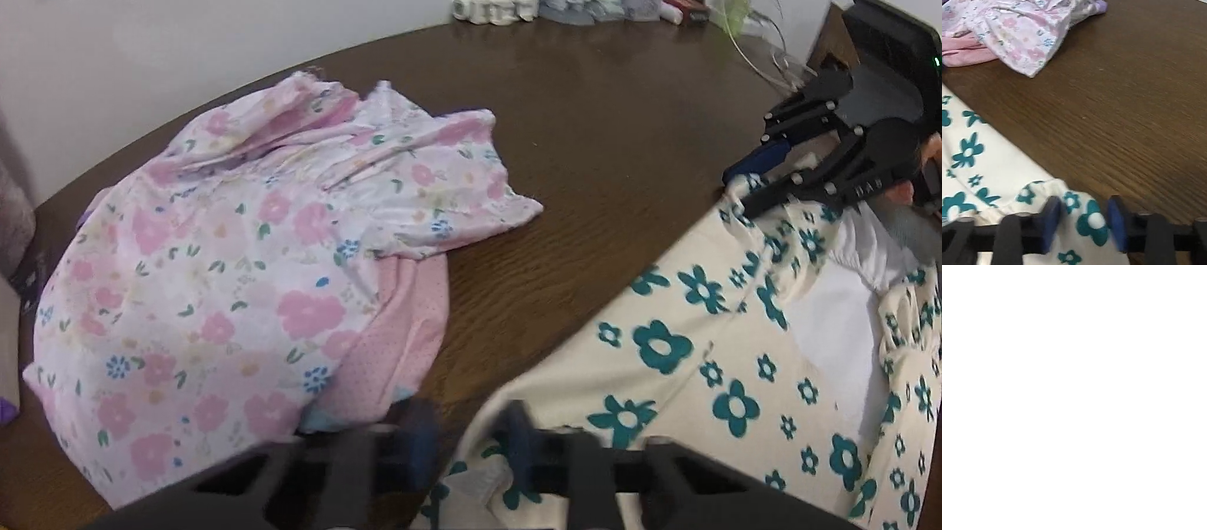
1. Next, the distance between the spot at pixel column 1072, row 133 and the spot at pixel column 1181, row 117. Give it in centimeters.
Roughly 9.3 cm.
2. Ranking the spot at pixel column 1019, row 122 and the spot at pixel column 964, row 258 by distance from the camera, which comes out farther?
The spot at pixel column 1019, row 122.
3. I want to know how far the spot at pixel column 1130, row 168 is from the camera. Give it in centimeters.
Roughly 18.9 cm.
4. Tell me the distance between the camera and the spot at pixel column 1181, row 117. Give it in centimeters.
Roughly 21.2 cm.
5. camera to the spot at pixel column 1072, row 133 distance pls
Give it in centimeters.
Roughly 21.6 cm.
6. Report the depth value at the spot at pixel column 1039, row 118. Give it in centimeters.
Roughly 23.3 cm.
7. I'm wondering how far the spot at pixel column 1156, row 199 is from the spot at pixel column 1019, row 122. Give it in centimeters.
Roughly 13.2 cm.
